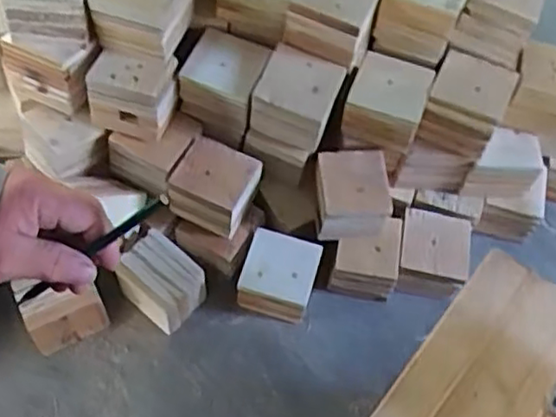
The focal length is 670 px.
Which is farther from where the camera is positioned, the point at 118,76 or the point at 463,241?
the point at 463,241

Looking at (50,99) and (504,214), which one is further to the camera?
(504,214)

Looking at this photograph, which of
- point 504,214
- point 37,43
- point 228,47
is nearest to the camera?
point 37,43

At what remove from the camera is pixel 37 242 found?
1.425 feet

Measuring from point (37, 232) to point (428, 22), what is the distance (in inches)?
22.86

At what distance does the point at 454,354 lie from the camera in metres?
0.647

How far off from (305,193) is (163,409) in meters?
0.338

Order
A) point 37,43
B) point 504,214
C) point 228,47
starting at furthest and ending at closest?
1. point 504,214
2. point 228,47
3. point 37,43

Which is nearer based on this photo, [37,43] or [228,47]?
[37,43]

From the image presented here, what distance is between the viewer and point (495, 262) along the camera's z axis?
2.350 feet

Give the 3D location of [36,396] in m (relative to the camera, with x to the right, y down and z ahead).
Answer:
(-0.300, 0.235, 0.824)

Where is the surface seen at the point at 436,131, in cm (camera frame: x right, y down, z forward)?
(21.0, -10.2, 89.1)

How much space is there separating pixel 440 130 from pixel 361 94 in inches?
4.51

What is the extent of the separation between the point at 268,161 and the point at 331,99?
12.7cm

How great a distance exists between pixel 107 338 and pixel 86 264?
0.455 meters

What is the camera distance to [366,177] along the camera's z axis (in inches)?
34.31

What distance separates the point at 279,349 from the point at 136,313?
200 millimetres

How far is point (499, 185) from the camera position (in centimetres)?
96.4

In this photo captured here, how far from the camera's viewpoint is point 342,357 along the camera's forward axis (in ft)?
2.938

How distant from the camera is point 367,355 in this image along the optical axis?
2.954ft

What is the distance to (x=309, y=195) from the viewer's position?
0.910 metres

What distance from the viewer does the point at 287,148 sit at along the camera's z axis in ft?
2.868

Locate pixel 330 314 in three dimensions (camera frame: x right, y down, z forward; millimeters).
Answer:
(75, 151, 946)
